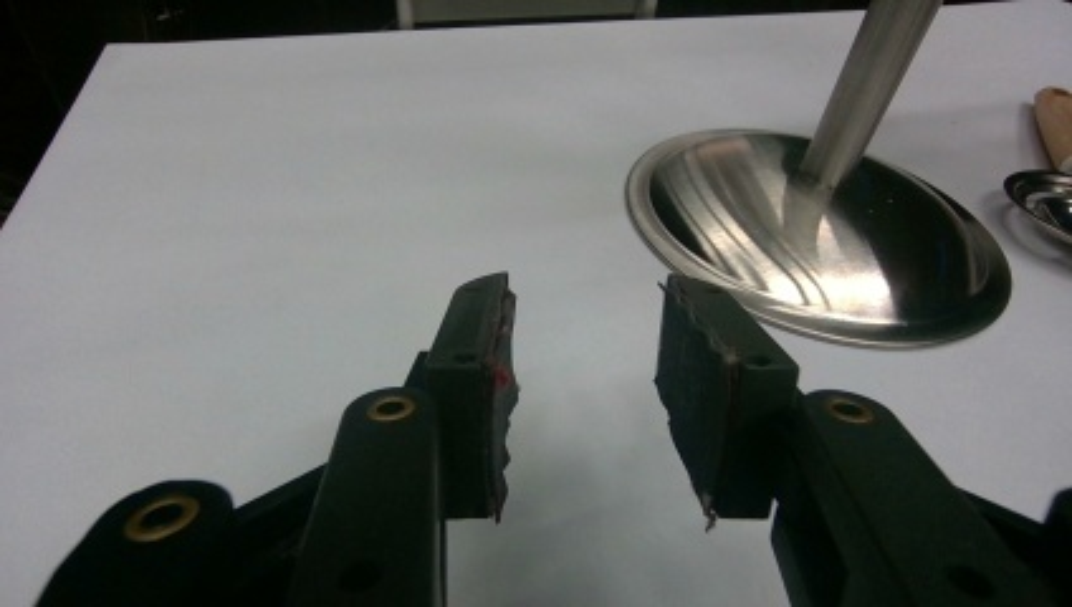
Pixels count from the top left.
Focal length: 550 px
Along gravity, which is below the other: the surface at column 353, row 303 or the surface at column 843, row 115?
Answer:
surface at column 353, row 303
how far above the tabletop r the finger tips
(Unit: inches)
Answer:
1.9
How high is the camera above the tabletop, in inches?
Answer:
4.9
